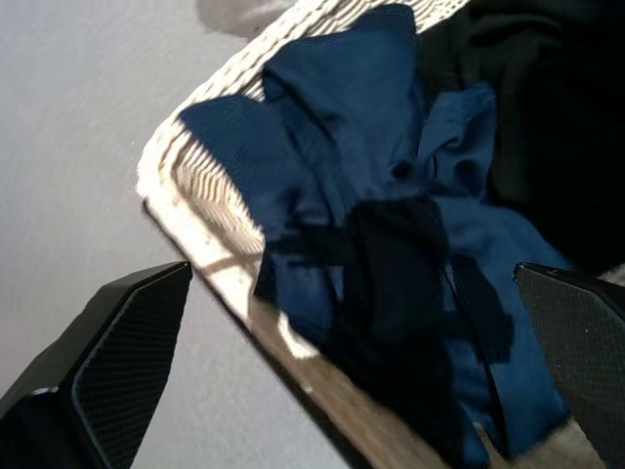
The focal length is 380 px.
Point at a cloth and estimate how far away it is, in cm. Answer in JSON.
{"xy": [550, 56], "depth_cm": 19.7}
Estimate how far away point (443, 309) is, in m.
0.180
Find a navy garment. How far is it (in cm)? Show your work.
Pixel: (392, 258)
Edge pixels: (305, 38), (477, 422)
Size in the image = sqrt((477 - 305)^2 + (422 - 38)^2) = 421 px
True size ≈ 22.1 cm
Distance from the camera = focal length * true size / size in the image = 380 * 22.1 / 421 = 19.9 cm
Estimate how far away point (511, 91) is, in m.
0.201
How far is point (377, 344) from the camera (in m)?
0.185
